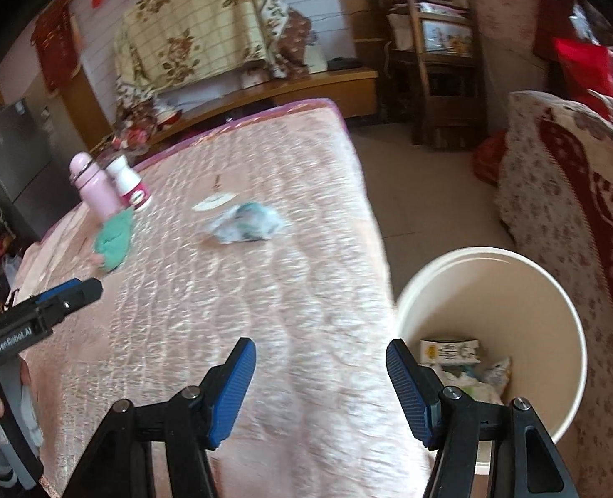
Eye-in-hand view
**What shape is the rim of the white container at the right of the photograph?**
The rim of the white container is round.

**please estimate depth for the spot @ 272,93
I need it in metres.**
Approx. 1.163 meters

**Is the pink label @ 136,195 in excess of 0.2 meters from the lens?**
Yes

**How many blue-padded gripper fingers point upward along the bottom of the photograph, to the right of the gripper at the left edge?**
Two fingers.

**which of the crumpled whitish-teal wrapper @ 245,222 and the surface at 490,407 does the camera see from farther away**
The crumpled whitish-teal wrapper @ 245,222

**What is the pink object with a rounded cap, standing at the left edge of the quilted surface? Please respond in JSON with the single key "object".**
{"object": "bottle"}

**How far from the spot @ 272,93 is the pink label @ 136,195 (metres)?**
Approx. 1.074 meters

